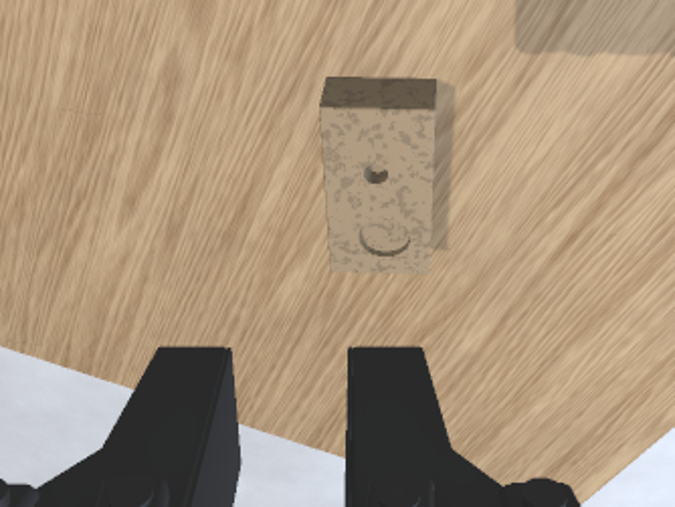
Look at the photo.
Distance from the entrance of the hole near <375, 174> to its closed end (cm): 0.7
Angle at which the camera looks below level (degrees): 48
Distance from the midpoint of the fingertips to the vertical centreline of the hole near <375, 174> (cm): 7.6
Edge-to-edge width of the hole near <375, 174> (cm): 0.9
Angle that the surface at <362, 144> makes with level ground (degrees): 0
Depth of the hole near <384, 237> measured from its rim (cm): 0.3
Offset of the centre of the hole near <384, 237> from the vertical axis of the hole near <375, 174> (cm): 3.0
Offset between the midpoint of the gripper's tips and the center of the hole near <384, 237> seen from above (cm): 10.6
